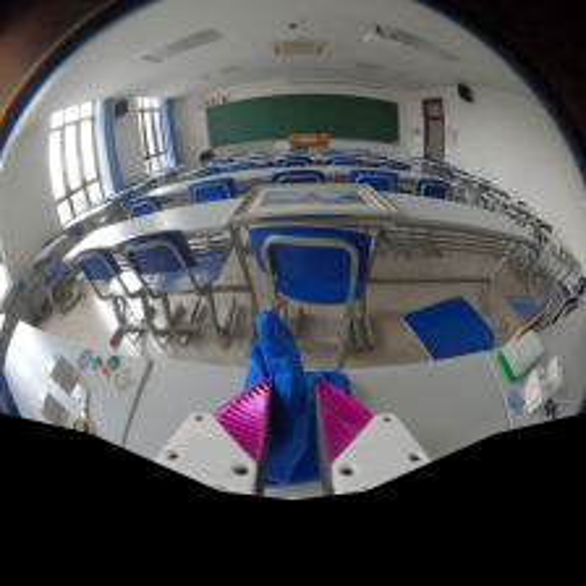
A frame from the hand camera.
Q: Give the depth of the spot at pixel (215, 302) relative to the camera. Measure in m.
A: Depth: 1.696 m.
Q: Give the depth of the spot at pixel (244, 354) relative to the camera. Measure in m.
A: Depth: 1.323 m.
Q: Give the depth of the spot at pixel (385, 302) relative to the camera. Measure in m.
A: Depth: 1.591 m.
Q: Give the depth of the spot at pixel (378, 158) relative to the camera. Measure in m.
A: Depth: 2.773 m.
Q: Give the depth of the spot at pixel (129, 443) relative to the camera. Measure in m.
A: Depth: 0.209 m.
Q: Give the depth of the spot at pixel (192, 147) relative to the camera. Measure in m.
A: Depth: 5.167 m.
